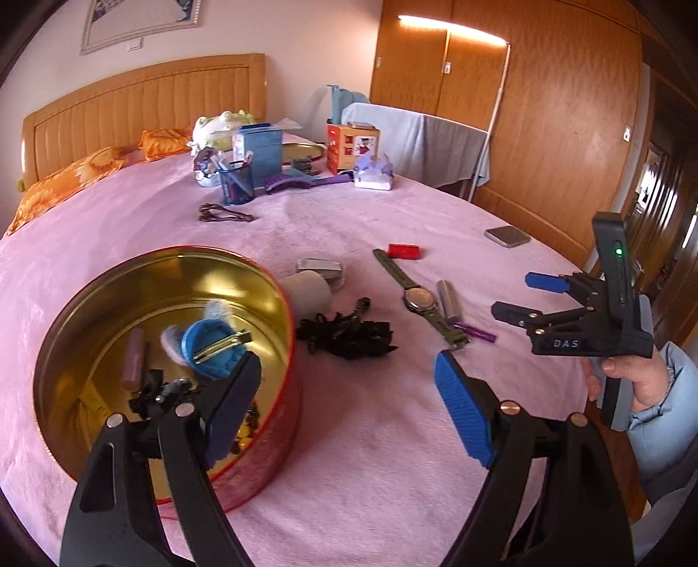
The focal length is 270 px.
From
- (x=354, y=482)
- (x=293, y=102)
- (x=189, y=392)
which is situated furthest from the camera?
(x=293, y=102)

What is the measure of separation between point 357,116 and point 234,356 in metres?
1.474

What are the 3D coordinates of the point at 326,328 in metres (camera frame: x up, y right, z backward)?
(-0.043, -0.020, -0.271)

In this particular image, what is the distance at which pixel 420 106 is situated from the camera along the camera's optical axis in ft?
5.693

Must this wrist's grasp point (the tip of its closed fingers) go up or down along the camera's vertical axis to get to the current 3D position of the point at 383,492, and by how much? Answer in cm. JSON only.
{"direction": "down", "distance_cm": 12.1}

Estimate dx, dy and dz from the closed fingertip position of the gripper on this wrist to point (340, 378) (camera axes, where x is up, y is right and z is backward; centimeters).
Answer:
(-5.6, -0.6, -12.1)

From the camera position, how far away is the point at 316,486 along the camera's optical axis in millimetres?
160

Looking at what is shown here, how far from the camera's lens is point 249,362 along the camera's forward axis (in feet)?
0.341

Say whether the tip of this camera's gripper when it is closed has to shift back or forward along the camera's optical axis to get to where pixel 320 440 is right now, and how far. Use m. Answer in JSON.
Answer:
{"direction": "forward", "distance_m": 0.065}

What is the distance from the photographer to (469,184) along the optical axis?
5.328ft

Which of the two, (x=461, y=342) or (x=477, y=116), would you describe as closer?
(x=461, y=342)

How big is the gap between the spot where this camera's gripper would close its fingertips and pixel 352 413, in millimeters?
118

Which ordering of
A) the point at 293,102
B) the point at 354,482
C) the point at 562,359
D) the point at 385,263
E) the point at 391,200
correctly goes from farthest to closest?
the point at 293,102 > the point at 391,200 > the point at 385,263 > the point at 562,359 > the point at 354,482

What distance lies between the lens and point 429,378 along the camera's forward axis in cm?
25.5

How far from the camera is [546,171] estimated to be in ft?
3.975

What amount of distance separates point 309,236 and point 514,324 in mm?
376

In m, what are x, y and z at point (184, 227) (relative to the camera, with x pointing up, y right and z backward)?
(0.118, -0.329, -0.462)

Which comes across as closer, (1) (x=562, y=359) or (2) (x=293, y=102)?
(1) (x=562, y=359)

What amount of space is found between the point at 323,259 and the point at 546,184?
5.382 feet

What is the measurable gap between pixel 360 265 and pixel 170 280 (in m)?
0.283

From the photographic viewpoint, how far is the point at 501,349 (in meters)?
0.292

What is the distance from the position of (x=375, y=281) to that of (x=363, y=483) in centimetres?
28.2

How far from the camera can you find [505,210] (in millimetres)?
1534

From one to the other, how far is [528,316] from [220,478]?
9.71 inches

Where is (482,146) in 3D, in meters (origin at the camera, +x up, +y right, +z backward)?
(0.927, 0.903, -1.432)

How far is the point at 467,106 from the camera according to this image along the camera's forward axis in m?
1.449

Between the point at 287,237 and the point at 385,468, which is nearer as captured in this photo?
the point at 385,468
